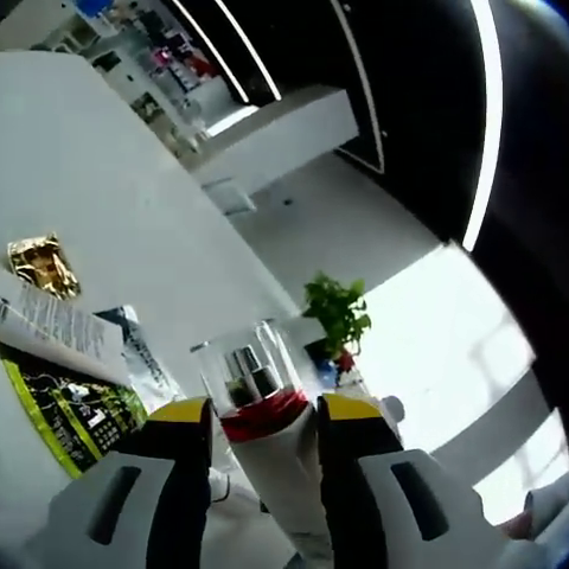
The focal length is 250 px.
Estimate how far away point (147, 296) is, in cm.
28.5
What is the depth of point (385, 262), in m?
2.400
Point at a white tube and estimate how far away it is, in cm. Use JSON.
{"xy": [44, 332], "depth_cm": 11.3}
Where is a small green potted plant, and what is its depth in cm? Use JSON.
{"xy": [339, 307], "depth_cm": 101.2}
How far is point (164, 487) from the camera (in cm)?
4.7
